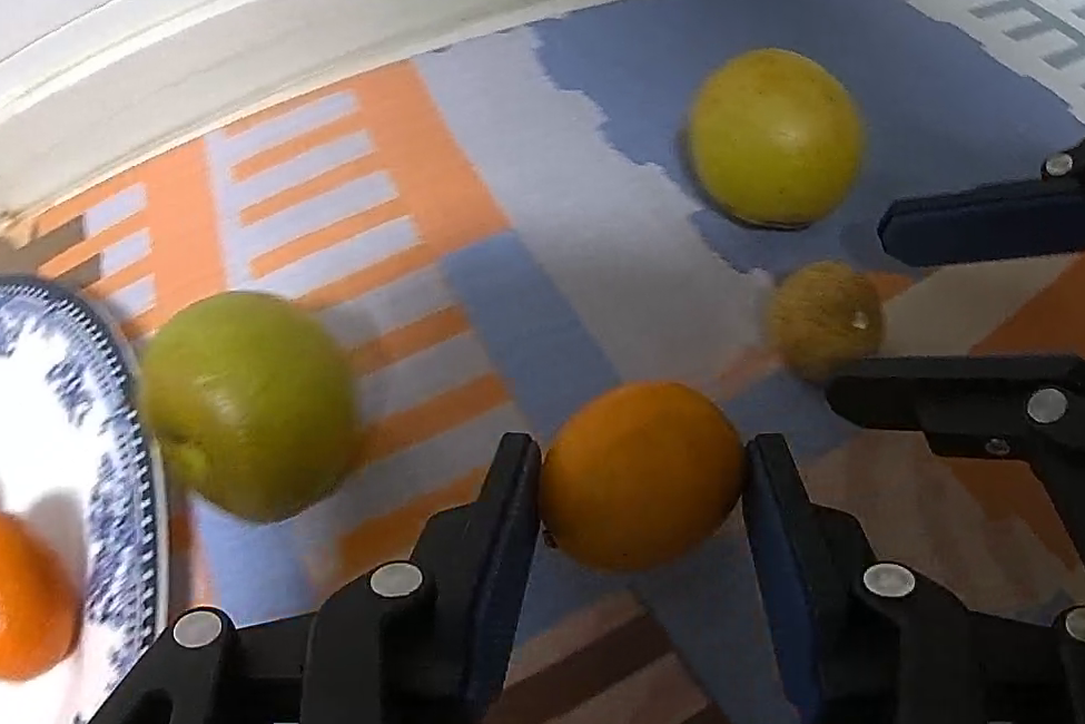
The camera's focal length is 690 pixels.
Prompt: Would pulling the orange seen at (639, 479) toward the green apple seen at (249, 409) mean dragging it to the left in the image?
Response: Yes.

Prompt: If something moved straight from the lens to each object at the same pace, which trip, to the yellow fruit seen at (775, 137) or the green apple, would be slower?
Response: The yellow fruit.

Prompt: Exchanging the yellow fruit seen at (775, 137) with the green apple, does the yellow fruit seen at (775, 137) travel toward the image's right or left side?
Response: Left.

Prompt: If this scene were split into depth-ordered layers for compositing, would the layer for the orange seen at (639, 479) sit above the layer for the yellow fruit seen at (775, 137)?
Response: Yes.

Prompt: Pushing the yellow fruit seen at (775, 137) leftward: does that bring it nearer the image centre?
Response: Yes.

